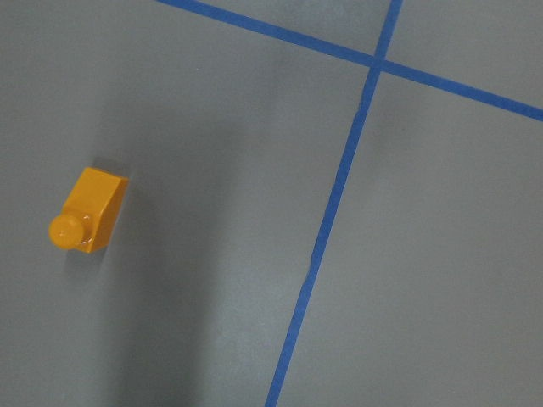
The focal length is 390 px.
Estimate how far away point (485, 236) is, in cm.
35.6
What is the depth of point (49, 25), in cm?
33.2
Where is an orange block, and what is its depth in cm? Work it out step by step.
Pixel: (83, 225)
Edges: (74, 248), (100, 170)
Size in the image = √((100 − 74)² + (248 − 170)²) = 82 px
Real size ≈ 6.7 cm
Distance = focal length × real size / size in the image = 390 × 6.7 / 82 = 31.9 cm
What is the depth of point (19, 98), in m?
0.34
